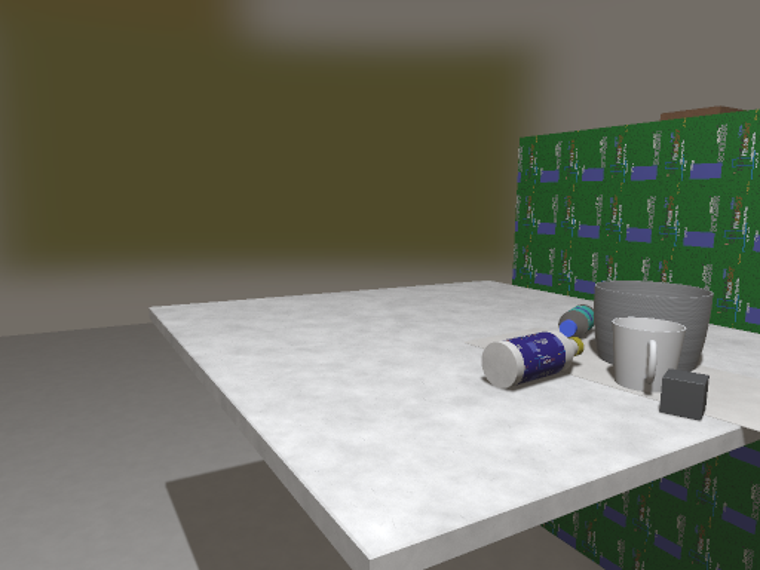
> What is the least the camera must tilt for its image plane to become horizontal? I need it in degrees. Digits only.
81
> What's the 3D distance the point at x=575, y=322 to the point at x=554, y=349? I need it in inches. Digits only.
10.4
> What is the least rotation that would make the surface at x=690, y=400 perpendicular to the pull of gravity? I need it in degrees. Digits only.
90
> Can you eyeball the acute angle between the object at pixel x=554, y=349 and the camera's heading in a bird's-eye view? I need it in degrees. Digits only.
53
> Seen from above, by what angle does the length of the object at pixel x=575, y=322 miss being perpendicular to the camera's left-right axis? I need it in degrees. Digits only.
32
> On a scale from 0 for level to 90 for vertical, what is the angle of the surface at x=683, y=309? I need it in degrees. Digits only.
89
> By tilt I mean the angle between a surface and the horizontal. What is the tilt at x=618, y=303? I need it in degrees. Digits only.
89
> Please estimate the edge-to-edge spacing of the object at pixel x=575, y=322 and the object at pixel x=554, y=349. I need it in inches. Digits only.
5.5
